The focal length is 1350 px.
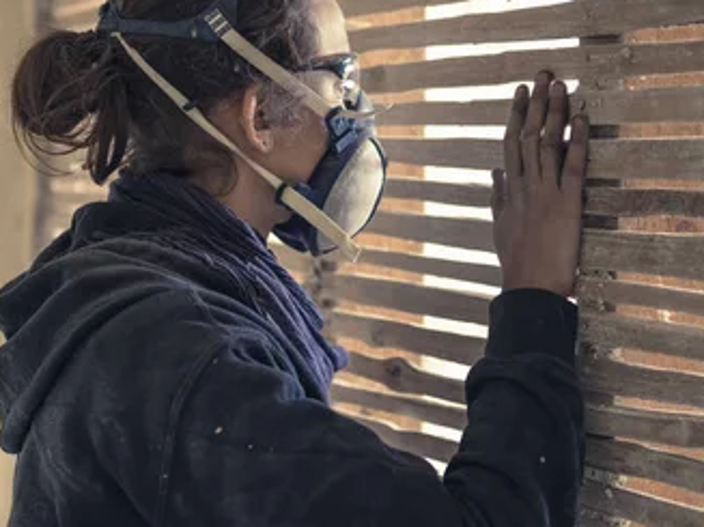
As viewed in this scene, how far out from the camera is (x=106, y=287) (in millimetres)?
1056

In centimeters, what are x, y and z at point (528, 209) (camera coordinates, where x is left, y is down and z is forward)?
(-15, -5, 119)

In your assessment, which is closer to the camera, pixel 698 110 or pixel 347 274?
pixel 698 110

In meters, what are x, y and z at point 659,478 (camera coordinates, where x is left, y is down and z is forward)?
(-0.25, 0.17, 1.12)

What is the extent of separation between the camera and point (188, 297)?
1.02 metres

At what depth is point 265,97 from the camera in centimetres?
121

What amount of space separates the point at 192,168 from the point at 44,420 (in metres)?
0.29

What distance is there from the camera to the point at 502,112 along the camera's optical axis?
49.3 inches

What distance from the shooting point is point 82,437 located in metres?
1.01

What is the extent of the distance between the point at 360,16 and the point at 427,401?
0.42 meters

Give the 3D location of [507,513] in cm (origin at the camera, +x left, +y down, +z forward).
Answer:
(-11, 18, 97)

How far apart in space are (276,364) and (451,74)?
0.42 m

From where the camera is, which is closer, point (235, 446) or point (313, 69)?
point (235, 446)

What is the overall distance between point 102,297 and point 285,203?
248mm

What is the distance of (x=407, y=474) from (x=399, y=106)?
0.54 metres

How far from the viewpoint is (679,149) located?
3.57 feet

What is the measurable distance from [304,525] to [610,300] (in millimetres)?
375

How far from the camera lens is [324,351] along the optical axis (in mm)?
1254

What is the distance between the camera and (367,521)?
920 mm

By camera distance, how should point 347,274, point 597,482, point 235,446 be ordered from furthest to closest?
1. point 347,274
2. point 597,482
3. point 235,446

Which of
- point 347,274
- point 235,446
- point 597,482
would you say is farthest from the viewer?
point 347,274

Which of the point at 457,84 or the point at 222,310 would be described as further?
the point at 457,84

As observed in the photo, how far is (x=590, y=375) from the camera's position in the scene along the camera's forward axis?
1.18 m
